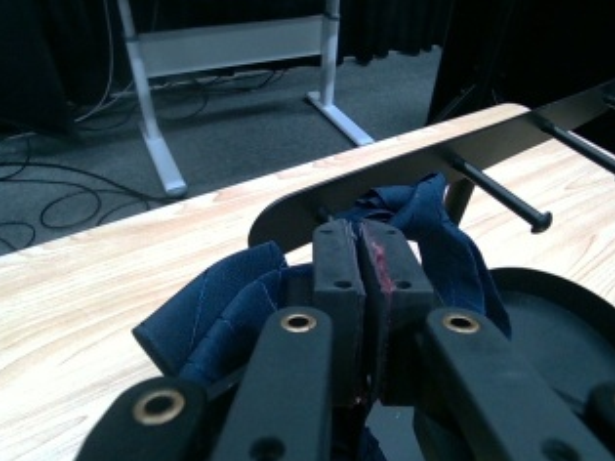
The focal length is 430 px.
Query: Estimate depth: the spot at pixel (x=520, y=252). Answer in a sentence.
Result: The camera is 1.3 feet from the spot at pixel (x=520, y=252).
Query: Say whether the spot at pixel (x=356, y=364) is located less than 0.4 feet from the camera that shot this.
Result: yes
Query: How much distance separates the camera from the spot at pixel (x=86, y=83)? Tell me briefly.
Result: Estimated at 5.6 feet.
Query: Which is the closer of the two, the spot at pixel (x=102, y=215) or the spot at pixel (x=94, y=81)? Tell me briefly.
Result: The spot at pixel (x=102, y=215), by the look of it.
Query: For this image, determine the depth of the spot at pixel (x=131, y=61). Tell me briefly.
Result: Depth: 4.6 feet.
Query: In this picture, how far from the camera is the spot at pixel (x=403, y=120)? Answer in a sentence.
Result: The camera is 6.2 feet from the spot at pixel (x=403, y=120).
